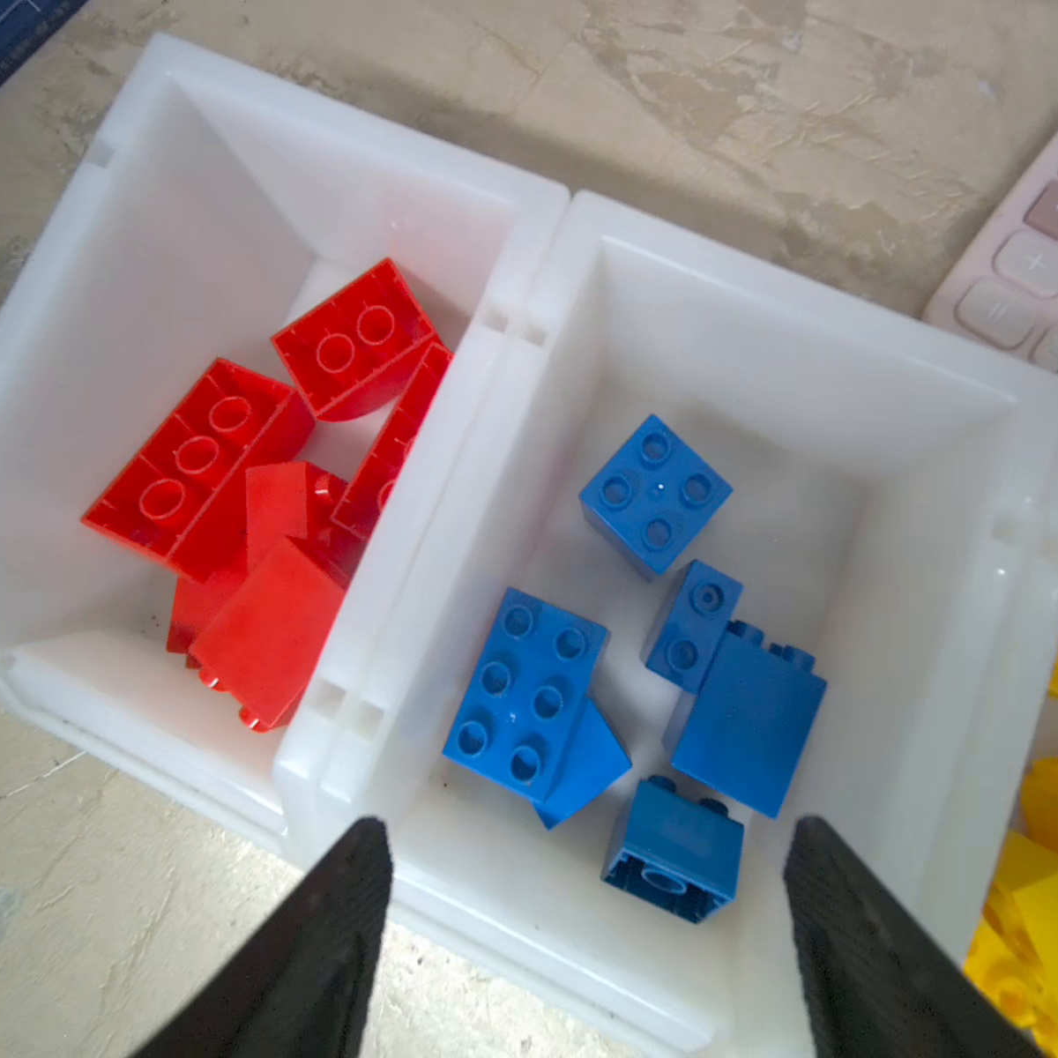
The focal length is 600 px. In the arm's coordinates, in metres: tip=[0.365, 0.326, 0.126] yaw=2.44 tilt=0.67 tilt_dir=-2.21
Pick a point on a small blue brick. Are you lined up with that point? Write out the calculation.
Small blue brick: pixel (672, 856)
Where the gripper would land if lowered straight down: (597, 760)
Offset right in the picture ≈ 0.021 m
Offset up in the picture ≈ -0.020 m
Picture right, in the arm's axes = (cos(yaw), sin(yaw)) = (cos(2.44), sin(2.44)) = (-0.764, 0.645)
Picture up, in the arm's axes = (-sin(yaw), cos(yaw)) = (-0.645, -0.764)
Move = offset right * picture right + offset up * picture up = 0.021 * (-0.764, 0.645) + (-0.020) * (-0.645, -0.764) = (-0.003, 0.029) m
Target = tip + move = (0.365, 0.326) + (-0.003, 0.029) = (0.362, 0.355) m
Length of the move = sqrt((-0.003)^2 + 0.029^2) = 0.029 m
Lined up (within 0.02 m)? 0.029 >= 0.02, so no
